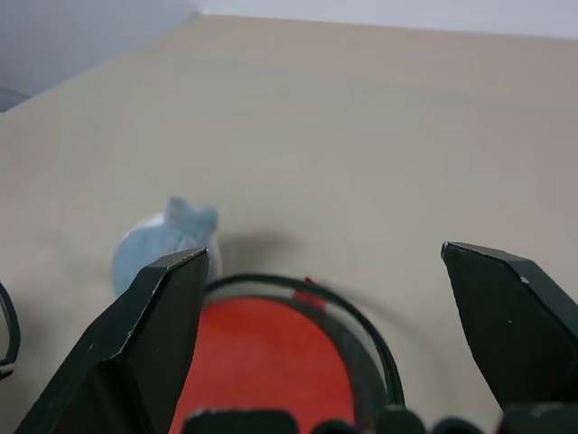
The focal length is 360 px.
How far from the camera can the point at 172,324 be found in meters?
0.074

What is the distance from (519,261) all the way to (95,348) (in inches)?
3.35

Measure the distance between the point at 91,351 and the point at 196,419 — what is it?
2.1 centimetres

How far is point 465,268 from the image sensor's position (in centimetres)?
9.0

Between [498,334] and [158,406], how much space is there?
2.81 inches

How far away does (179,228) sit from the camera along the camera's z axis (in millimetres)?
237

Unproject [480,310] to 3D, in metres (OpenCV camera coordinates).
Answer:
(0.046, 0.022, 0.083)

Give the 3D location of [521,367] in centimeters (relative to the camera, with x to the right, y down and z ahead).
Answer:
(4.7, 3.0, 6.9)

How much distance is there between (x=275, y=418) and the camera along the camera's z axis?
0.172 feet

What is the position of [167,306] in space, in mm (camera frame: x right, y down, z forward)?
(-24, 18, 72)

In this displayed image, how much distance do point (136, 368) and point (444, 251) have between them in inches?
3.26

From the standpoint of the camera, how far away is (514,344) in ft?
0.233

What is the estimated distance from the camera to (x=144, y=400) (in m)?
0.062

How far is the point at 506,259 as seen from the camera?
0.253ft

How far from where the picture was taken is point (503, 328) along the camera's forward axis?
0.074 meters

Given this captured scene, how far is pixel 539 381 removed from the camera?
6.5 cm

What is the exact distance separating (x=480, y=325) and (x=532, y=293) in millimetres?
19
